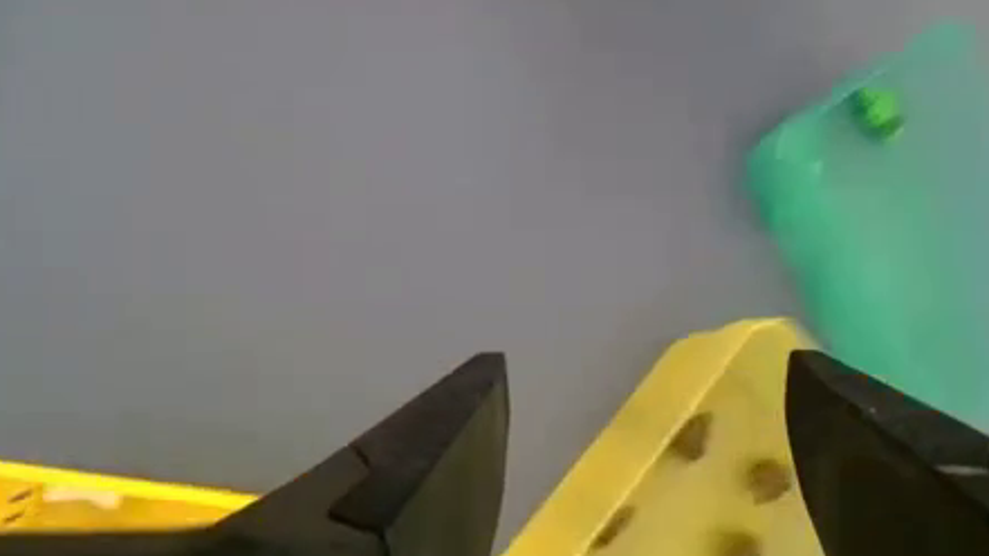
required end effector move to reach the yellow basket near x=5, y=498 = left: 19.6 cm, then down: 9.5 cm, then forward: 9.6 cm
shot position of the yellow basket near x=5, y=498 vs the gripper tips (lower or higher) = lower
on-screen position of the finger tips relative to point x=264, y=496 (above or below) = above
